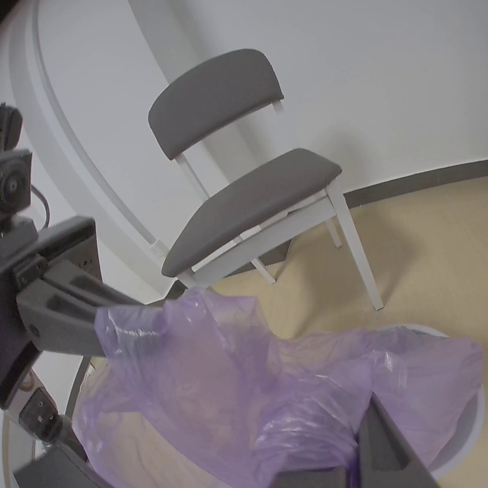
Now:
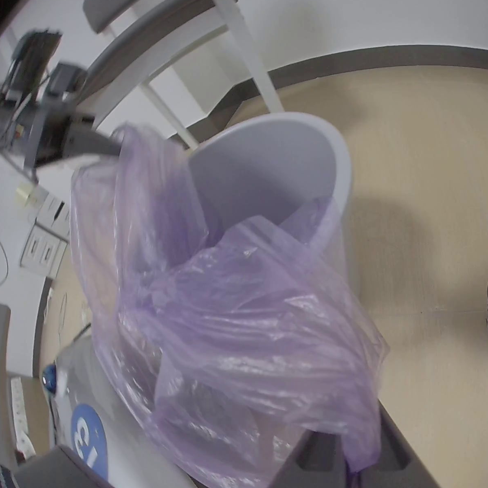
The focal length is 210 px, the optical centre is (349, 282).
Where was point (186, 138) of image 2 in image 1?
[259, 268]
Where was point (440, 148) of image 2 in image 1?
[482, 279]
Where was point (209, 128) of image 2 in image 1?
[276, 256]
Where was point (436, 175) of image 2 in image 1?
[485, 306]
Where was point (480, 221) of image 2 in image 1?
out of view
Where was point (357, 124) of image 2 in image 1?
[411, 261]
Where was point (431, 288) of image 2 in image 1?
out of view
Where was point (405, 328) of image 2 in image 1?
[483, 431]
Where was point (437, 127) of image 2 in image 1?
[475, 256]
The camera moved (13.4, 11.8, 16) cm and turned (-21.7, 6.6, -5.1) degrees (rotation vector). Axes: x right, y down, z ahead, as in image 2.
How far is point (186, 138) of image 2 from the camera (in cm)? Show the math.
Match in image 1: (259, 268)
Lens distortion: too large to triangulate
Depth by eye ~ 52.6 cm
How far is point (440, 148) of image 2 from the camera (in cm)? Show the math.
Match in image 1: (482, 279)
Lens distortion: too large to triangulate
Depth by eye ~ 42.4 cm
